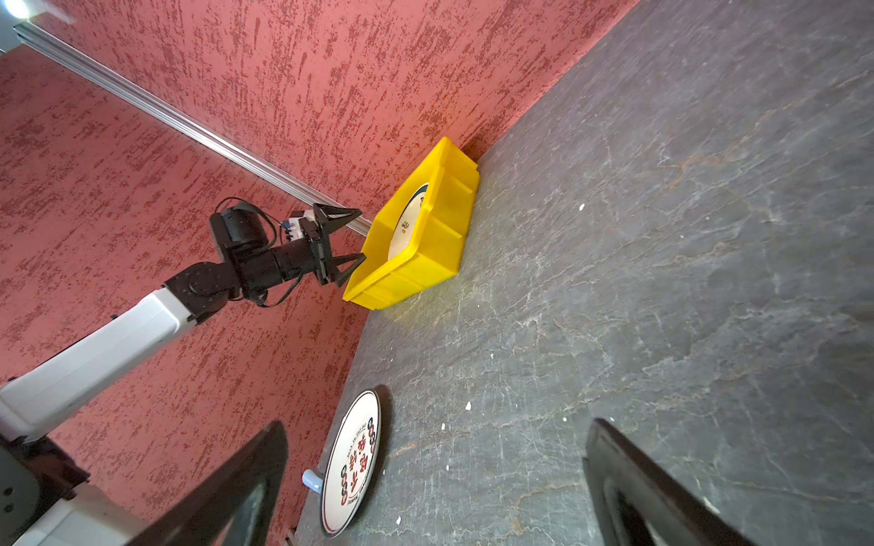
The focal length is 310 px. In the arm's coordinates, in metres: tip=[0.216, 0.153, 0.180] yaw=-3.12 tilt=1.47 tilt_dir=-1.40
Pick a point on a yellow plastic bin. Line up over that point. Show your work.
Yellow plastic bin: pixel (426, 251)
Spot straight below the gripper: (711, 538)
Offset right in the image ≈ -0.145 m
Offset up in the image ≈ 0.348 m
Image right, in the arm's axes = (cos(yaw), sin(yaw)) = (cos(-3.12), sin(-3.12)) = (-1.000, -0.022)
Image up, in the arm's axes = (-sin(yaw), cos(yaw)) = (0.022, -1.000)
Move = offset right · image right + offset up · image up = -0.145 · (-1.000, -0.022) + 0.348 · (0.022, -1.000) = (0.153, -0.345) m
Target = tip + move = (0.216, 0.153) + (0.153, -0.345) = (0.369, -0.192) m
Length of the move = √(0.153² + (-0.345)²) = 0.377 m
Lined up before the move (within 0.02 m)? 0.377 ≥ 0.02, so no
